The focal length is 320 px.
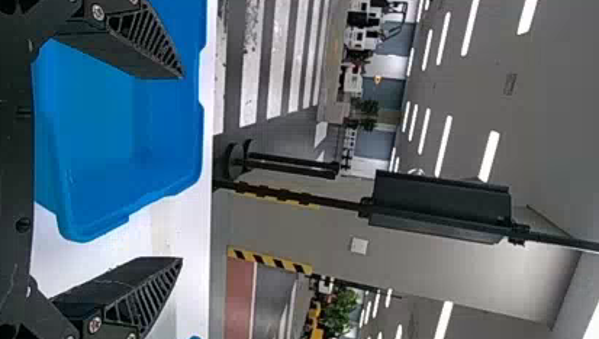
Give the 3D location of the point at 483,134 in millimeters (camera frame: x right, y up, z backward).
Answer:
(2588, 501, -4396)

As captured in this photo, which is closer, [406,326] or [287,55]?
[287,55]

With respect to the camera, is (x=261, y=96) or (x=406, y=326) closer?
(x=261, y=96)

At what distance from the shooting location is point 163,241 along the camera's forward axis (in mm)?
553

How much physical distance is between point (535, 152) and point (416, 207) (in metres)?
2.165

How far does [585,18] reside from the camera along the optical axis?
2.651 m

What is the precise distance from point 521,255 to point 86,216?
110.66 inches

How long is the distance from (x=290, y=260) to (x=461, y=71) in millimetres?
5125

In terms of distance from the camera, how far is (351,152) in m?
12.333

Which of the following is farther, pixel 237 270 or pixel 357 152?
pixel 357 152

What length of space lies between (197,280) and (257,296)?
3781mm

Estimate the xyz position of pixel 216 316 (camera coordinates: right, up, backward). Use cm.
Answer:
(-78.2, -139.4, -295.3)

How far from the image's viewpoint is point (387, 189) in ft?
5.805

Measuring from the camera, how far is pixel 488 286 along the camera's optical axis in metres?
2.435

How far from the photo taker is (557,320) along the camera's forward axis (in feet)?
7.653

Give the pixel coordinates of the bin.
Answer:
(105, 119)

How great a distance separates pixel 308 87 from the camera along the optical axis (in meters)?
5.276

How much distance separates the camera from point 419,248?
2494 mm
